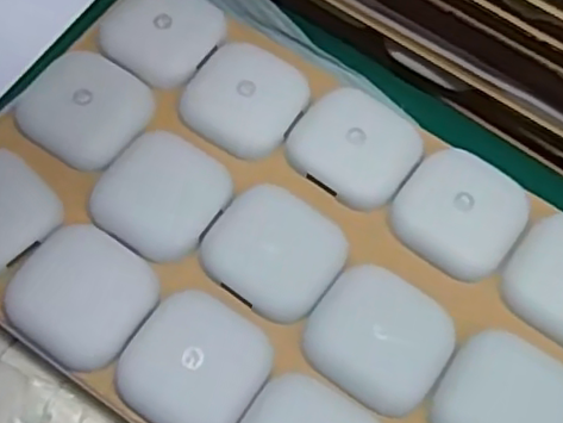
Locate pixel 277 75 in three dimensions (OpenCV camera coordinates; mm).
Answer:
(-2, -78, 430)

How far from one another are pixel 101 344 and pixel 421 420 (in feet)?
0.52

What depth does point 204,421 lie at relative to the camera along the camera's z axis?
13.74 inches

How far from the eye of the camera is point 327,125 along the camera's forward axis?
418 mm

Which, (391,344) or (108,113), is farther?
(108,113)

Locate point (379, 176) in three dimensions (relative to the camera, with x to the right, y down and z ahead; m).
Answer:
(0.053, -0.019, 0.409)

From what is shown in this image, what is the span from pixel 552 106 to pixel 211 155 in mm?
195

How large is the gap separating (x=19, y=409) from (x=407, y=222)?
222mm

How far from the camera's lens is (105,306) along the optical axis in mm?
367

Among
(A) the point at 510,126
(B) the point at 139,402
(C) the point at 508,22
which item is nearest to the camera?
(B) the point at 139,402

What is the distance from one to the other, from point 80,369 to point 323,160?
16.7 cm

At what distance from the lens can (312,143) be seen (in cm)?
41.5

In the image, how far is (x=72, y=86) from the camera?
1.362ft

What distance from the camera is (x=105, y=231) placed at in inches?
15.24

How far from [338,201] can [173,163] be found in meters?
0.09

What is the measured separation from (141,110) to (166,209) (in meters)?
0.06

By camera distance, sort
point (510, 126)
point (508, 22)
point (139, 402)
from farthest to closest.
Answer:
point (510, 126) > point (508, 22) > point (139, 402)

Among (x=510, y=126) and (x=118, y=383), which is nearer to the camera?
(x=118, y=383)

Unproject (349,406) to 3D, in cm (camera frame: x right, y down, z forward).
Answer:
(3.2, 9.2, 35.5)

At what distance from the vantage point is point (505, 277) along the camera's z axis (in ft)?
1.28

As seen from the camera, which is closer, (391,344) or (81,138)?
(391,344)

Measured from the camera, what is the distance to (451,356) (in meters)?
0.37

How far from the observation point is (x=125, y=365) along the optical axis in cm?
35.7
